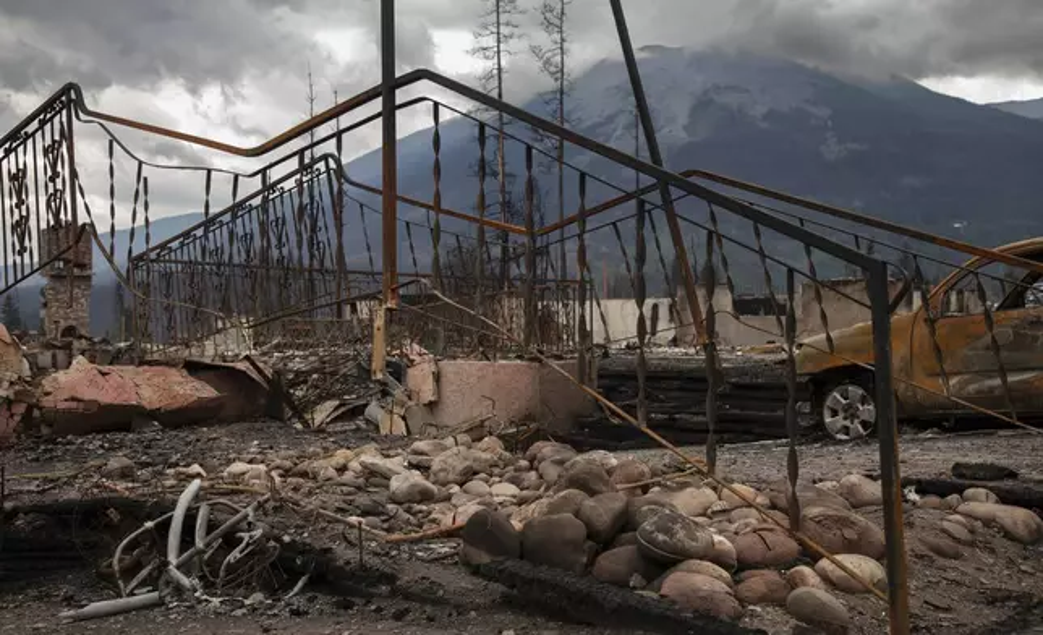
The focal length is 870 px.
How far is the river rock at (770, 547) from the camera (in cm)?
338.9
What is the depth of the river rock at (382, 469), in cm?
522.3
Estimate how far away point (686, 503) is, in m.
4.031
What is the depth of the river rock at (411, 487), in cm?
470.3
